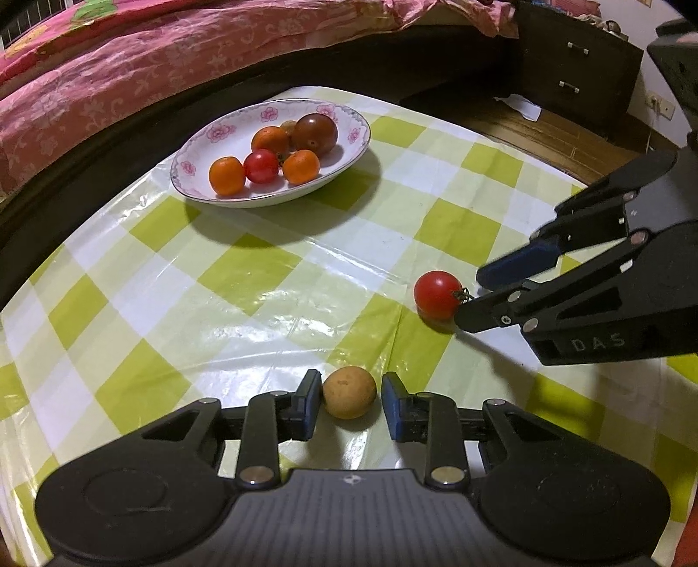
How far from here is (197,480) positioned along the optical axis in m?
0.053

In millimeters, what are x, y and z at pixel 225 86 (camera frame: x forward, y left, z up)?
(310, 153, 263)

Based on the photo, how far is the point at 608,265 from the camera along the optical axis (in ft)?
0.293

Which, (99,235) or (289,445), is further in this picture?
(99,235)

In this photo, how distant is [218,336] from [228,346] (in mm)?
11

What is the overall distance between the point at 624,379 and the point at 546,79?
1.408m

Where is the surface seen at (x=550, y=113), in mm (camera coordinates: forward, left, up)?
(1030, -868, 817)

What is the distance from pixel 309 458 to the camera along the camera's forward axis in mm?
145

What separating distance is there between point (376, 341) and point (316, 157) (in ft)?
0.516

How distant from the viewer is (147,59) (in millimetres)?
220

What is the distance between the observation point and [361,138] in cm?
25.6

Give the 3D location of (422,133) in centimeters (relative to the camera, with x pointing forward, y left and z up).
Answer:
(30.9, -7.7, 18.1)

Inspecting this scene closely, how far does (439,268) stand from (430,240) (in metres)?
0.026

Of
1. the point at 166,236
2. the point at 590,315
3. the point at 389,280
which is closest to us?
the point at 590,315

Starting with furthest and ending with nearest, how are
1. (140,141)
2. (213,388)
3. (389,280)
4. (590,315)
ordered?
1. (140,141)
2. (389,280)
3. (213,388)
4. (590,315)

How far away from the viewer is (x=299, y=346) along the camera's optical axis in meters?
0.182

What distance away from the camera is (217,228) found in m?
0.241

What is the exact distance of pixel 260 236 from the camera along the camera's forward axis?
0.234 meters

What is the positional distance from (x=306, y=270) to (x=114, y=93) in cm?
28.8

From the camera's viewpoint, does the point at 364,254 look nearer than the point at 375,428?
No

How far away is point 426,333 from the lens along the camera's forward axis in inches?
7.28

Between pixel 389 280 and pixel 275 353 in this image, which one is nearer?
pixel 275 353

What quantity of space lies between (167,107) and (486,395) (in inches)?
15.96
